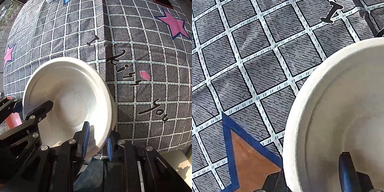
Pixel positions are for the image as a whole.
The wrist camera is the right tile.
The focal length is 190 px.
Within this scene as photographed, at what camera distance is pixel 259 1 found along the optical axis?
33.9 cm

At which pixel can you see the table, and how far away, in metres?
(230, 23), 0.340 metres

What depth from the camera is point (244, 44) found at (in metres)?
0.33

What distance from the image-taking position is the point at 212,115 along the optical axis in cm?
32.8

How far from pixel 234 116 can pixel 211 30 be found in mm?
176

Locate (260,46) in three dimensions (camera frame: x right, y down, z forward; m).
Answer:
(-0.051, -0.089, 0.332)

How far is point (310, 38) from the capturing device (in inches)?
12.91

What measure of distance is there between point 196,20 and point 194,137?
0.24m

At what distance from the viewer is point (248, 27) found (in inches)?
13.24

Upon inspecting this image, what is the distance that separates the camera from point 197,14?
1.144ft

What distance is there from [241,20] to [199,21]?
0.10 metres

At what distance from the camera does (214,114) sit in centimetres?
32.8

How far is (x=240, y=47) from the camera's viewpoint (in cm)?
33.4

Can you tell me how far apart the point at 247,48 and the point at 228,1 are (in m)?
0.12

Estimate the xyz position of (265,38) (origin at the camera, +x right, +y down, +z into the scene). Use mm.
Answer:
(-43, -105, 333)
